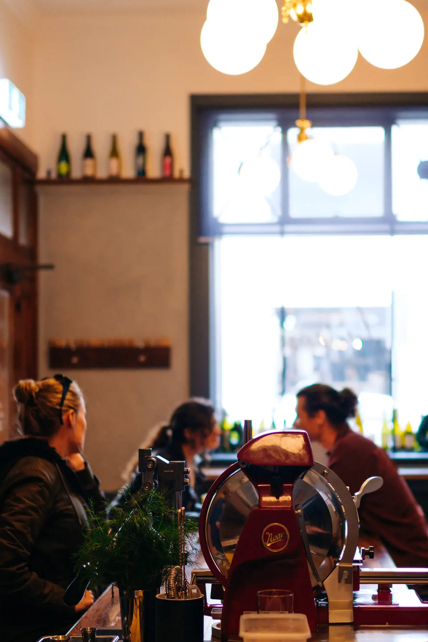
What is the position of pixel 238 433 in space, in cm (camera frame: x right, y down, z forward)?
(16, 74, 626)

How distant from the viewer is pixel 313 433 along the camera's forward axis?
459 centimetres

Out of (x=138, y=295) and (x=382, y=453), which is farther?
(x=138, y=295)

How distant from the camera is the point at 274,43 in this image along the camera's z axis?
6314mm

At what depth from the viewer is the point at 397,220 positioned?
643cm

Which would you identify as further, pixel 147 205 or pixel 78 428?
pixel 147 205

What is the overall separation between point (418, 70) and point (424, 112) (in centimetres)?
27

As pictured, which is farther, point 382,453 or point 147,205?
point 147,205

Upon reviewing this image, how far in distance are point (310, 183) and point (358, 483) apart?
277cm

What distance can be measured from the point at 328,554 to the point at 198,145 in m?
4.48

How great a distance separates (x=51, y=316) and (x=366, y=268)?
7.03ft

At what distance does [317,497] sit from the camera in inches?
90.6

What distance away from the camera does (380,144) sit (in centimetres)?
650

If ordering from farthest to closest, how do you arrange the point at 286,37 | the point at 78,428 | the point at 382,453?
the point at 286,37 → the point at 382,453 → the point at 78,428

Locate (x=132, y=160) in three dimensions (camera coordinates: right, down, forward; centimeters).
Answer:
(-54, -106, 646)

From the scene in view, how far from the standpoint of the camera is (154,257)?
6.40m

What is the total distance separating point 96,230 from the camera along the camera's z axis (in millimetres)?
6429

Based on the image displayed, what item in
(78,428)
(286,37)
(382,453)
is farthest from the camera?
(286,37)

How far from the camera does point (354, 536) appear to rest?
227 cm

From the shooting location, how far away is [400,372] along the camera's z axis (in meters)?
6.45

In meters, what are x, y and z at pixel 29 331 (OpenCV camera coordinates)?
(-1.18, 0.07, 6.26)

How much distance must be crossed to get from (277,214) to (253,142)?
20.3 inches

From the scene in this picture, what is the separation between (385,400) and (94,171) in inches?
96.3
